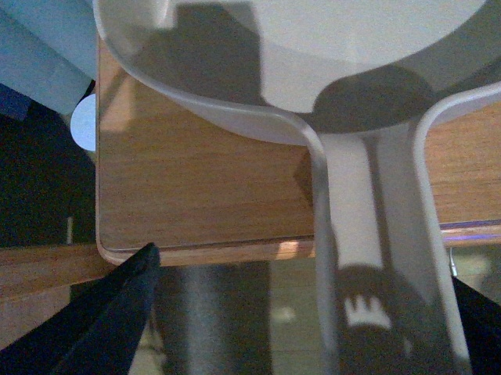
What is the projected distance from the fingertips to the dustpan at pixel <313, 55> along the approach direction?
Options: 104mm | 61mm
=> 104mm
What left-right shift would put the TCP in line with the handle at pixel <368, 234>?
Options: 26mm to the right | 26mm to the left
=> 26mm to the right
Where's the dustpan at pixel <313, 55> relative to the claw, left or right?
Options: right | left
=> right
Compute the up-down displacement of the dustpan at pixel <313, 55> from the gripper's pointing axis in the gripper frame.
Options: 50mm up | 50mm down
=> 50mm up
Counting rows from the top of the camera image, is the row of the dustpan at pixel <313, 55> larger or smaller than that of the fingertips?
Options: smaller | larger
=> smaller
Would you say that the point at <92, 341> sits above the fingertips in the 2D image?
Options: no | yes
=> no
